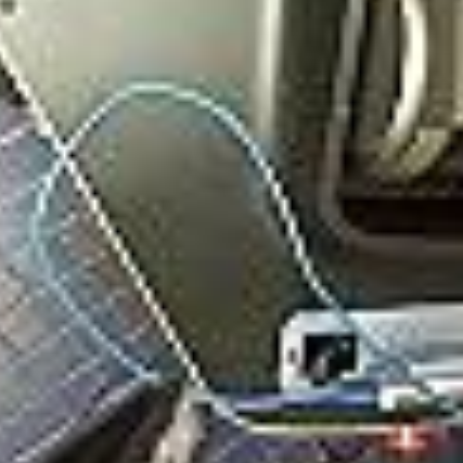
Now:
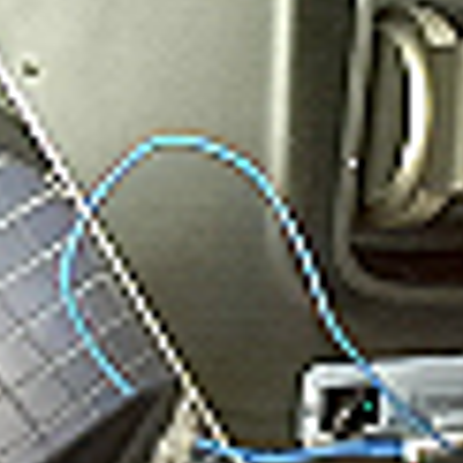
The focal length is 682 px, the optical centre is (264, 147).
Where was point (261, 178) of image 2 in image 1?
[241, 127]
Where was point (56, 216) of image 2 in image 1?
[38, 149]
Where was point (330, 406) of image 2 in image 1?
[308, 352]
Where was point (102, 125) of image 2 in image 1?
[81, 65]
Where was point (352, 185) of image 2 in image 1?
[343, 132]
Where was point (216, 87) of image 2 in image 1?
[202, 28]
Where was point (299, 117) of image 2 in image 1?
[289, 63]
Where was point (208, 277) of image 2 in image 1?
[190, 224]
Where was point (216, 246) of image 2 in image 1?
[198, 194]
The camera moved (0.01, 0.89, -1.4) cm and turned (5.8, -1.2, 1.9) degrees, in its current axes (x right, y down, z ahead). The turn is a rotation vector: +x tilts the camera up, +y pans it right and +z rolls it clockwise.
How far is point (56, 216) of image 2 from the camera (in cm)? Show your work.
In image 1: (38, 149)
Lens distortion: small
Without the rotation = (38, 149) rotated by (-5.8, 1.2, -1.9) degrees = (54, 225)
Parallax in y = 225 − 216 = 9 px, too small to triangulate
Depth ≈ 67.8 cm
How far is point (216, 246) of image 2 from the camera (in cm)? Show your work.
In image 1: (198, 194)
Lens distortion: small
Without the rotation = (198, 194) rotated by (-5.8, 1.2, -1.9) degrees = (214, 266)
Parallax in y = 266 − 246 = 20 px
Pixels from centre = 266 − 147 = 119 px
Depth = (focal length × move down − pixels from centre × move ahead) ÷ parallax = (682 × 0.89 − 119 × (-1.4)) ÷ 20 = (606.98 − (-166.6)) ÷ 20 = 773.58 ÷ 20 = 38.7 cm
